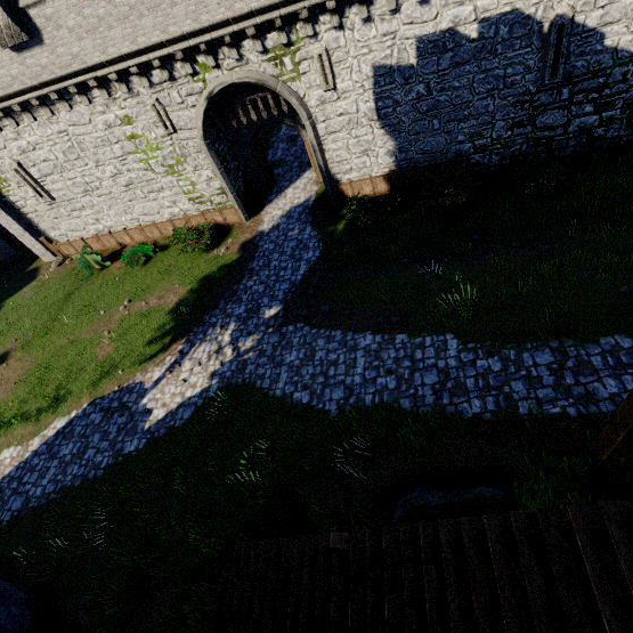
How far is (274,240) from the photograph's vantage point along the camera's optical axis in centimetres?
1808

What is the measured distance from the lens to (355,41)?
13.1 metres

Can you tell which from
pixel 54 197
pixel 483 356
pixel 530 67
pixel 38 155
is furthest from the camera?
pixel 54 197

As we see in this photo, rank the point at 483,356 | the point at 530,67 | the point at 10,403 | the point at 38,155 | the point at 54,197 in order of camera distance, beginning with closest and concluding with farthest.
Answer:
the point at 483,356 < the point at 530,67 < the point at 10,403 < the point at 38,155 < the point at 54,197

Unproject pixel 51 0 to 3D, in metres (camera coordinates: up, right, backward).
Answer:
(10.96, -9.13, -12.67)

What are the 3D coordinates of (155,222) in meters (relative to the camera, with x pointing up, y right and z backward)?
(5.25, -8.88, -20.58)

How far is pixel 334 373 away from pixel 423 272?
5077 millimetres

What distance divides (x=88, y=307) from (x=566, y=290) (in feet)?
68.2

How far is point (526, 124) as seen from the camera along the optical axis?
1472 centimetres

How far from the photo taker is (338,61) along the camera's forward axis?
44.6 ft

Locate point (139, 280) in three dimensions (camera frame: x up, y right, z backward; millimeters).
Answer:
(1943, -9116, -19390)

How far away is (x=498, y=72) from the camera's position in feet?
43.7

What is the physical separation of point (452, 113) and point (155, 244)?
16.7 metres

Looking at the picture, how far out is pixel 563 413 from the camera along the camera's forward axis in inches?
305

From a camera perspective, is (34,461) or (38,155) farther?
(38,155)

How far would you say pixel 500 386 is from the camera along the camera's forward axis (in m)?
8.91

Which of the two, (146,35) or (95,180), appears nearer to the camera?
(146,35)

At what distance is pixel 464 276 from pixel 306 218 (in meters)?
9.14

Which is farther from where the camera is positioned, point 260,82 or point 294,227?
point 294,227

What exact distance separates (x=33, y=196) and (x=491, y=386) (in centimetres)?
2386

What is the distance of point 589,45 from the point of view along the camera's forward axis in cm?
1236

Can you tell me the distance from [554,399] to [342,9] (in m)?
14.1

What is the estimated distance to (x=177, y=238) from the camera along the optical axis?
1884cm
